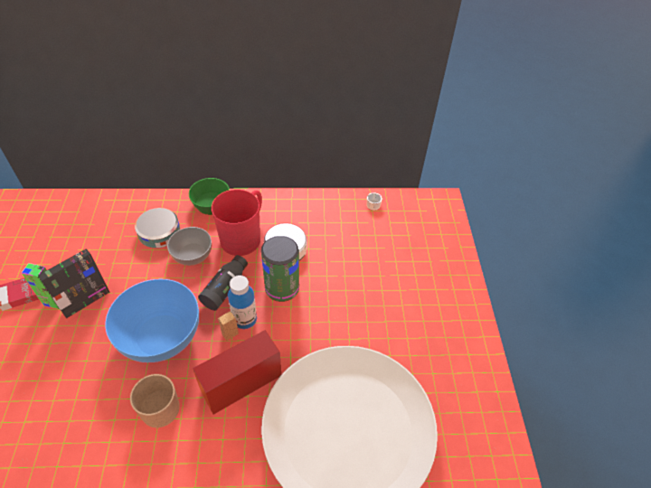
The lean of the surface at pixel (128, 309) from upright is 29 degrees.
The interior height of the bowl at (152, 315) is 64 millimetres.
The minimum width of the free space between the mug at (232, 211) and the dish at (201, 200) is 38 millimetres.
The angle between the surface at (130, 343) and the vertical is 47 degrees.
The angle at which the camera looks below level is 50 degrees.
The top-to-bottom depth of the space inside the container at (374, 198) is 20 millimetres.
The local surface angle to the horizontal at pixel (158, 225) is 0 degrees.
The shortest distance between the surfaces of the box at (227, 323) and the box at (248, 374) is 61 millimetres.
